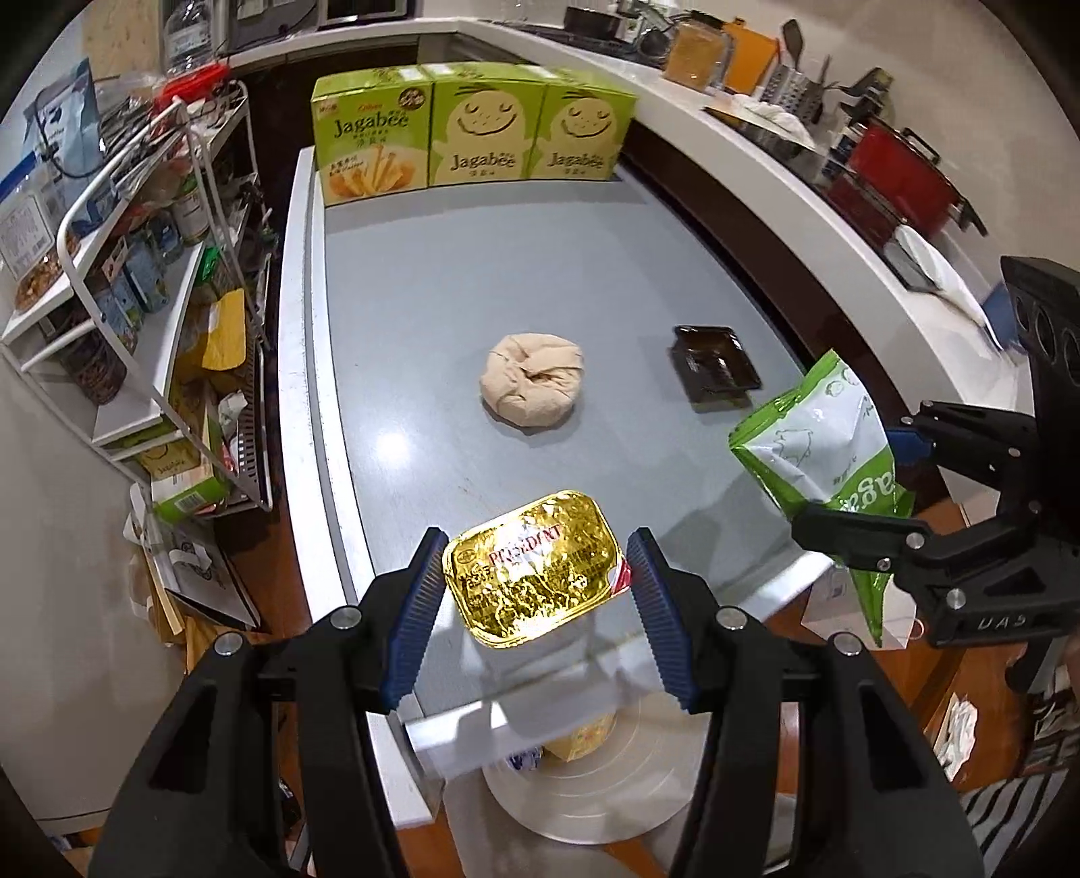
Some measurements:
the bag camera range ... 0.128 meters.
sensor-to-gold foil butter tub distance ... 0.109 meters.
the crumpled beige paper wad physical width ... 0.053 meters.
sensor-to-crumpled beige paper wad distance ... 0.215 meters.
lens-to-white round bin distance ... 0.410 meters.
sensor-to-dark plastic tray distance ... 0.266 meters.
